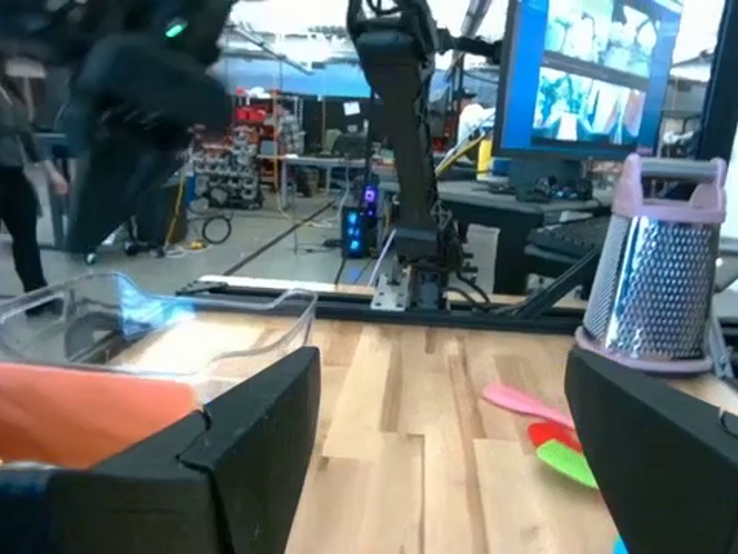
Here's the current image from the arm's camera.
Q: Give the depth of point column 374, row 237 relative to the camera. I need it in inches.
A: About 176.7 inches.
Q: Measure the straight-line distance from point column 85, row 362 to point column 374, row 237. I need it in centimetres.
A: 397.9 centimetres
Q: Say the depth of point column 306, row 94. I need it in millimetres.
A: Roughly 4697 millimetres.
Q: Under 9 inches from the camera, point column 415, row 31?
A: nope
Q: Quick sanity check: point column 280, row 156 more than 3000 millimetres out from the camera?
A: yep
